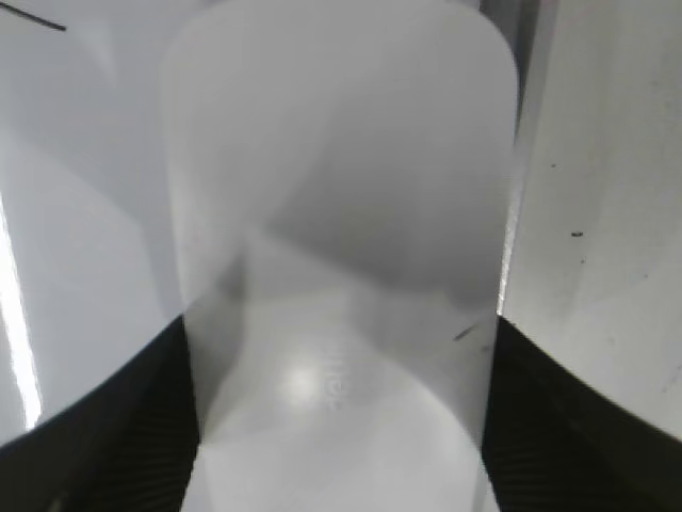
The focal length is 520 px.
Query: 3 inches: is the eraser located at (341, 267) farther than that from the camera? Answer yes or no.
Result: yes
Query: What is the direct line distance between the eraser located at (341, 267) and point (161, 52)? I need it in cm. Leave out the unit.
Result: 7.1
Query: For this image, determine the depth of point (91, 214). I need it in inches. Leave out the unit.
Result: 5.6
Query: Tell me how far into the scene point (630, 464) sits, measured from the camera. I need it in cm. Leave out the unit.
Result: 6.4
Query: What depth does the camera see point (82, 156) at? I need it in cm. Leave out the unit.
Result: 13.5
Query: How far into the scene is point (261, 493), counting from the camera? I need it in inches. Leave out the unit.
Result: 4.7
